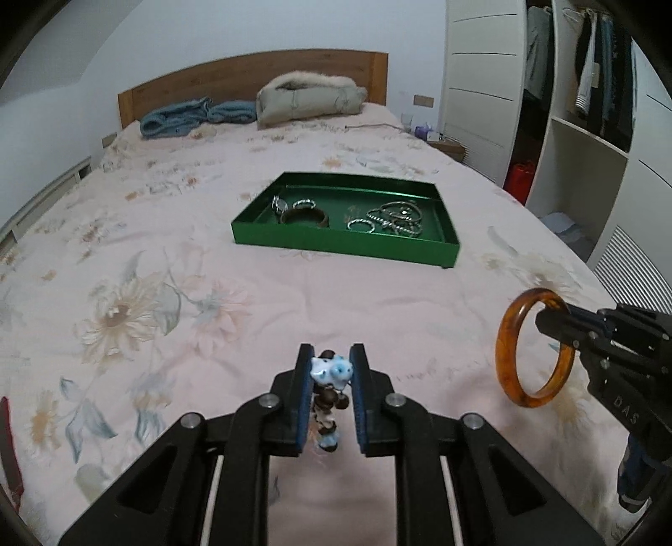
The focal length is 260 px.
the depth at point (484, 381)?
About 190mm
Hey, which is nearer the camera, point (211, 80) or point (426, 237)?
Point (426, 237)
Does point (261, 245) lie beyond 190mm of the camera?
Yep
Say the depth of point (368, 344).
About 225mm
